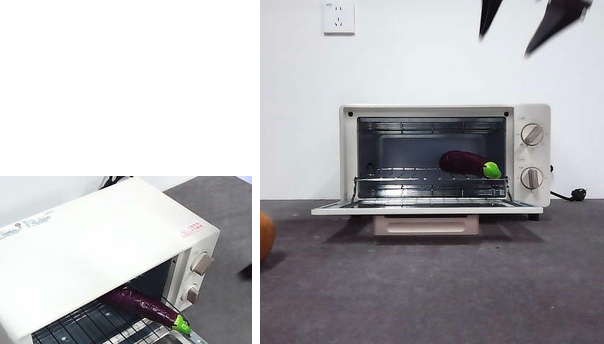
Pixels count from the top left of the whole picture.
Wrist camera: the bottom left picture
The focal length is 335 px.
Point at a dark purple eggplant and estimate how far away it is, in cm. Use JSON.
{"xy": [144, 305], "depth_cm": 54.8}
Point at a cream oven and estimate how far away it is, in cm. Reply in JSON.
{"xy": [75, 247], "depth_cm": 49.7}
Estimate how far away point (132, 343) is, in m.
0.585
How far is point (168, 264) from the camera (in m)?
0.541
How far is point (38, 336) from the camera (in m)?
0.574
